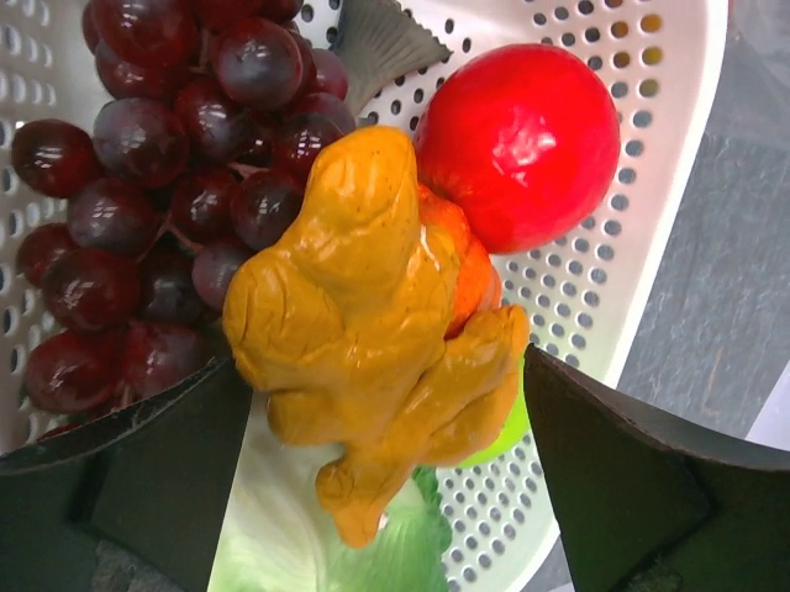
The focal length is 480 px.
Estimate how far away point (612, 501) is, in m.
0.089
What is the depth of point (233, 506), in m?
0.162
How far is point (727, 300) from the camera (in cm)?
43.0
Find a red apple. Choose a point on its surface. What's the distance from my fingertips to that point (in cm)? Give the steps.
Where the fingertips would meet: at (386, 364), depth ≈ 14.9 cm
Red apple: at (516, 138), depth ≈ 16.8 cm
Forward = object depth - fingertip depth = 16.8 - 14.9 = 1.9 cm
Right of the fingertips ≈ 4.5 cm
Down from the fingertips ≈ -7.6 cm
Straight-line distance = √(forward² + right² + down²) = √(1.9² + 4.5² + (-7.6)²) = 9.0 cm
